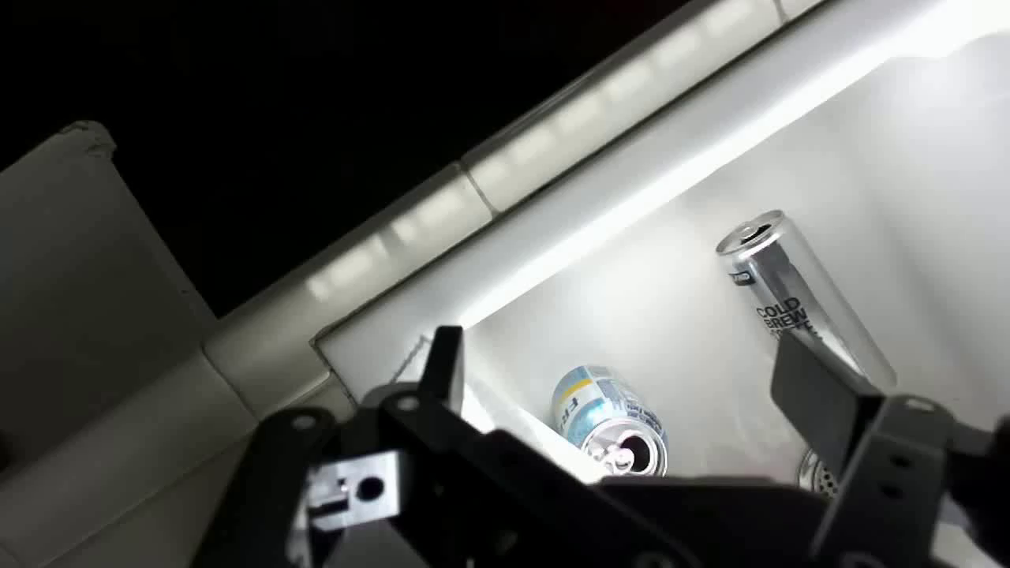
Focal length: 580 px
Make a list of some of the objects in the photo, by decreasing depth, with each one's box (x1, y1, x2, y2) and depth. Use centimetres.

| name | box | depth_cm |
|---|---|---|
| silver cold brew can | [716, 210, 896, 388] | 41.0 |
| blue white soda can | [552, 365, 668, 476] | 36.4 |

